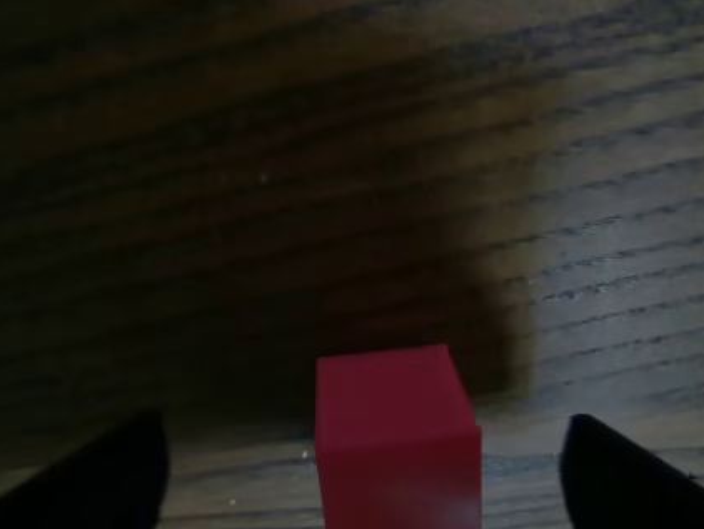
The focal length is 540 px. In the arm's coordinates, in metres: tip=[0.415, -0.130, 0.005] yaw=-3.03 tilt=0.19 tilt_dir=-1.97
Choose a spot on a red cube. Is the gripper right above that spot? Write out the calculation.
Red cube: pixel (396, 438)
Where the gripper would land: (359, 446)
Gap right in the picture ≈ 0.004 m
Gap up in the picture ≈ 0.012 m
Picture right, in the arm's axes = (cos(yaw), sin(yaw)) = (cos(-3.03), sin(-3.03)) = (-0.994, -0.111)
Picture up, in the arm's axes = (-sin(yaw), cos(yaw)) = (0.111, -0.994)
Move = gap right · picture right + gap up · picture up = 0.004 · (-0.994, -0.111) + 0.012 · (0.111, -0.994) = (-0.003, -0.012) m
New position = tip + move = (0.415, -0.130) + (-0.003, -0.012) = (0.412, -0.142) m
Distance to move = √((-0.003)² + (-0.012)²) = 0.012 m
Lined up (within 0.02 m)? 0.012 < 0.02, so yes
